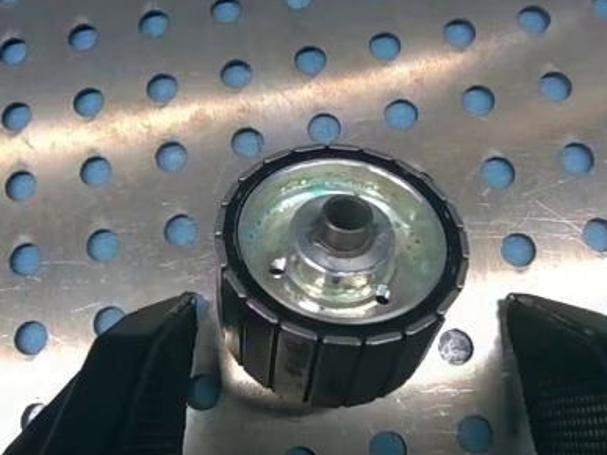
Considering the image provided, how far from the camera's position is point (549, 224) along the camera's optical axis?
121 mm

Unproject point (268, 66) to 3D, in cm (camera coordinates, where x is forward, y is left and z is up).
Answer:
(13.6, 0.8, 3.5)

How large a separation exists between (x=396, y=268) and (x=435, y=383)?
2.8 centimetres

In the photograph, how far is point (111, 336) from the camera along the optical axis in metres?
0.08

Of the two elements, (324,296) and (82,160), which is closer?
(324,296)

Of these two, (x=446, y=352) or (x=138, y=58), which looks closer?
(x=446, y=352)

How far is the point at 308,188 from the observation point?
10.0cm

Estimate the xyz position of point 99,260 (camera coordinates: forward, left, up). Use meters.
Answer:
(0.119, 0.040, -0.006)

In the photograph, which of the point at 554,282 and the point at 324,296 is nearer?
the point at 324,296

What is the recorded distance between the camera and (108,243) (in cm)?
12.1

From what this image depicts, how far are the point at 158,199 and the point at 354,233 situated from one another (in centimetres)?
5.3

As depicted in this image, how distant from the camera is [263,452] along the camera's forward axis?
10.5 cm

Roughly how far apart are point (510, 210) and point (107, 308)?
80 mm

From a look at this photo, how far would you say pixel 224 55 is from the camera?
13.7 centimetres

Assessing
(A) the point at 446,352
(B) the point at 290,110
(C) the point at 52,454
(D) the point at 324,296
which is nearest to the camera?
(C) the point at 52,454

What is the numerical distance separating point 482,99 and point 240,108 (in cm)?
5.1

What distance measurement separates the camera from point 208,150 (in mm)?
128

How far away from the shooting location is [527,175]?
0.12 meters

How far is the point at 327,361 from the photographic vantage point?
0.296 feet

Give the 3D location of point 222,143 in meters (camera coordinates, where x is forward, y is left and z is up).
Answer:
(0.129, 0.017, 0.017)

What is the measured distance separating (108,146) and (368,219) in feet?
0.22

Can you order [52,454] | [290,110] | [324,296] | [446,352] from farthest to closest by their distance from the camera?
1. [290,110]
2. [446,352]
3. [324,296]
4. [52,454]

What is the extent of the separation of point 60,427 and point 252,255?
0.126 ft
